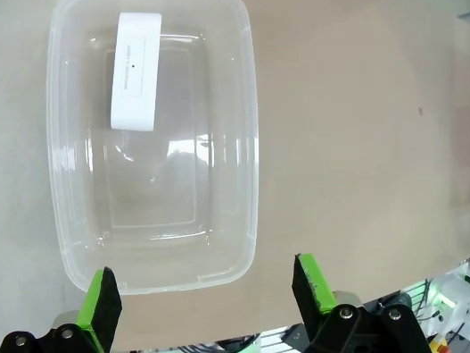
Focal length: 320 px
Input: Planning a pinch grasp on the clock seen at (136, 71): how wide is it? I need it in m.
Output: 0.046 meters
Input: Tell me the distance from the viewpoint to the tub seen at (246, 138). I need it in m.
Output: 0.338 meters
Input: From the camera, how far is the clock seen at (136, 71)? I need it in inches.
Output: 12.9 inches
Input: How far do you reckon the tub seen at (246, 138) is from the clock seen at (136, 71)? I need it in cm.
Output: 13.8 centimeters
